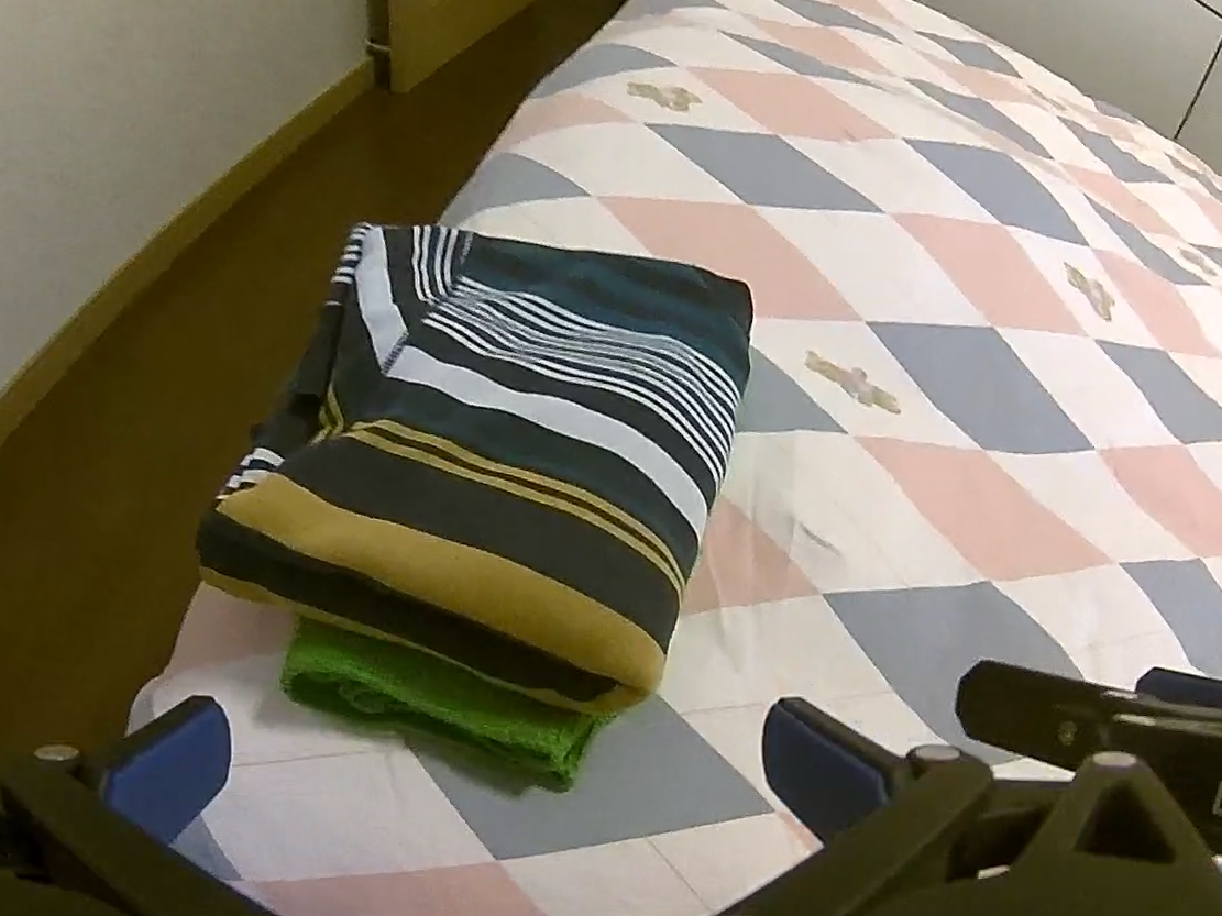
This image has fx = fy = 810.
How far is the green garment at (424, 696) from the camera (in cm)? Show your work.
Real size: about 14.8 cm
Edges: (287, 654), (586, 747)
Apparent size = sqrt((586 - 287)^2 + (747 - 654)^2) = 313 px
Distance = focal length * real size / apparent size = 810 * 14.8 / 313 = 38.3 cm
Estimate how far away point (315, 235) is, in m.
1.63
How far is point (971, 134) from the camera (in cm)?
76.3
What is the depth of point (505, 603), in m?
0.34
